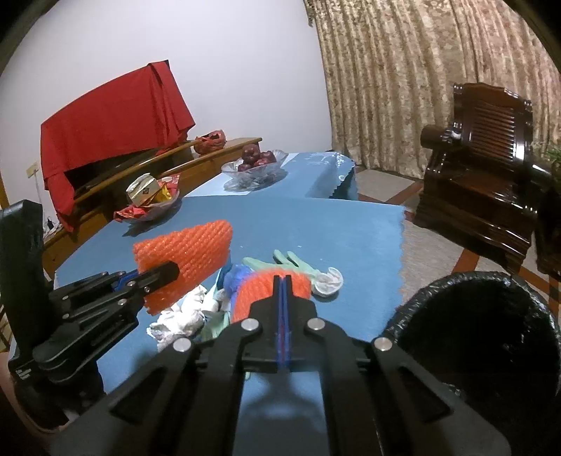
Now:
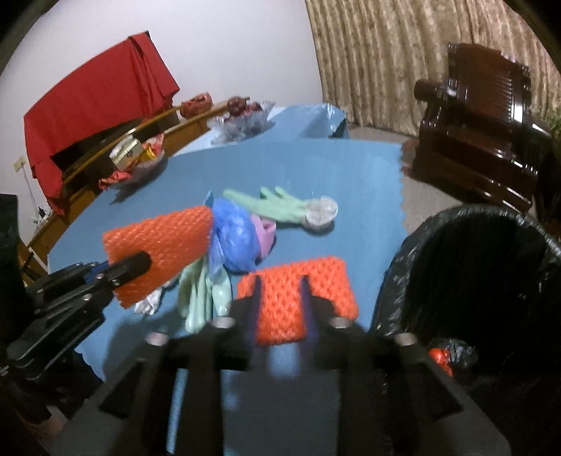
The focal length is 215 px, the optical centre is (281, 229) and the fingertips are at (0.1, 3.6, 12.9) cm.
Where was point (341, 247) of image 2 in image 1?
[344, 315]
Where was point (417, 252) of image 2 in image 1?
[405, 322]
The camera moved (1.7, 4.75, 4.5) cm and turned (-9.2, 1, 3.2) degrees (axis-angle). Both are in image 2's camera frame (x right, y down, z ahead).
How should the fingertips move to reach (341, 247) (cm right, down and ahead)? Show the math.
Same point in image 1: (344, 315)
Lens distortion: too large to triangulate
Depth ≈ 25.7 cm
Right of the camera ≈ 7.4 cm
Down from the camera ≈ 2.2 cm
From the fingertips = (right, down, depth) − fingertips = (7.4, 2.2, 25.7) − (0.1, 3.6, 12.9) = (7.3, -1.4, 12.8) cm
Would closing now pinch that exact spot? no
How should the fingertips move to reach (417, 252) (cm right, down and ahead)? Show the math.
Same point in image 1: (405, 322)
Lens distortion: too large to triangulate
Depth ≈ 18.5 cm
Right of the camera ≈ 13.7 cm
Down from the camera ≈ 2.2 cm
From the fingertips = (right, down, depth) − fingertips = (13.7, 2.2, 18.5) − (0.1, 3.6, 12.9) = (13.6, -1.4, 5.6) cm
Would closing now pinch that exact spot? no
